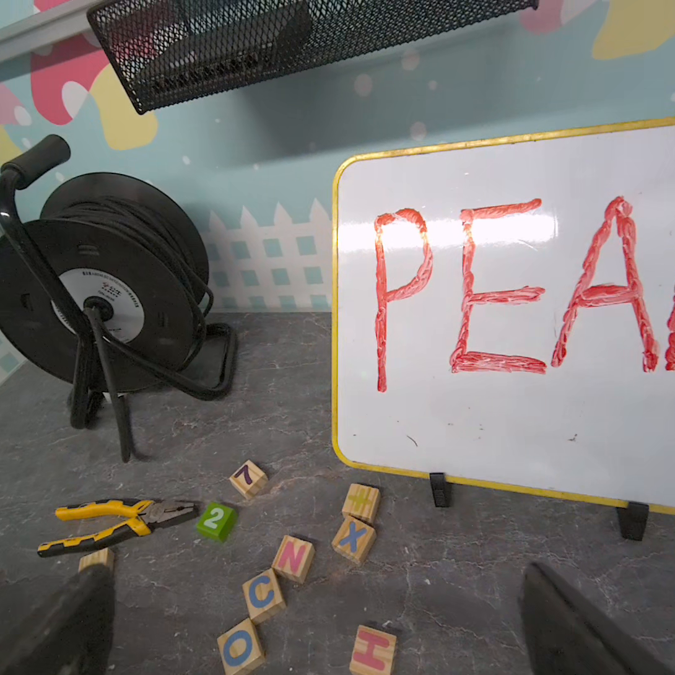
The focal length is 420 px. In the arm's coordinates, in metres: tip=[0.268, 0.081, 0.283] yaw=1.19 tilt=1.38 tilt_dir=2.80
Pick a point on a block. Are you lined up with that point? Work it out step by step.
Block: pixel (242, 654)
Spot straight below the gripper: below the image
Gap right in the image ≈ -0.121 m
Gap up in the image ≈ 0.086 m
Image right, in the arm's axes = (cos(yaw), sin(yaw)) = (cos(1.19), sin(1.19)) = (0.372, 0.928)
Image up, in the arm's axes = (-sin(yaw), cos(yaw)) = (-0.928, 0.372)
Move = gap right × image right + gap up × image up = -0.121 × (0.372, 0.928) + 0.086 × (-0.928, 0.372) = (-0.125, -0.080) m
Target = tip + move = (0.268, 0.081) + (-0.125, -0.080) = (0.143, 0.001) m
Length of the move = √((-0.125)² + (-0.080)²) = 0.148 m
Lined up (within 0.02 m)? 0.148 ≥ 0.02, so no
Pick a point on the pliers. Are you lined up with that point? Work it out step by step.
Pliers: pixel (143, 514)
Spot straight below the gripper: below the image
Gap right in the image ≈ -0.253 m
Gap up in the image ≈ 0.218 m
Image right, in the arm's axes = (cos(yaw), sin(yaw)) = (cos(1.19), sin(1.19)) = (0.372, 0.928)
Image up, in the arm's axes = (-sin(yaw), cos(yaw)) = (-0.928, 0.372)
Move = gap right × image right + gap up × image up = -0.253 × (0.372, 0.928) + 0.218 × (-0.928, 0.372) = (-0.296, -0.154) m
Target = tip + move = (0.268, 0.081) + (-0.296, -0.154) = (-0.028, -0.073) m
Length of the move = √((-0.296)² + (-0.154)²) = 0.334 m
Lined up (within 0.02 m)? 0.334 ≥ 0.02, so no
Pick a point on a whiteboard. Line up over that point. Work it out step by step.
Whiteboard: pixel (597, 429)
Spot straight below the gripper: below the image
Gap right in the image ≈ 0.193 m
Gap up in the image ≈ 0.200 m
Image right, in the arm's axes = (cos(yaw), sin(yaw)) = (cos(1.19), sin(1.19)) = (0.372, 0.928)
Image up, in the arm's axes = (-sin(yaw), cos(yaw)) = (-0.928, 0.372)
Move = gap right × image right + gap up × image up = 0.193 × (0.372, 0.928) + 0.200 × (-0.928, 0.372) = (-0.114, 0.254) m
Target = tip + move = (0.268, 0.081) + (-0.114, 0.254) = (0.154, 0.335) m
Length of the move = √((-0.114)² + 0.254²) = 0.278 m
Lined up before moving (within 0.02 m)? 0.278 ≥ 0.02, so no
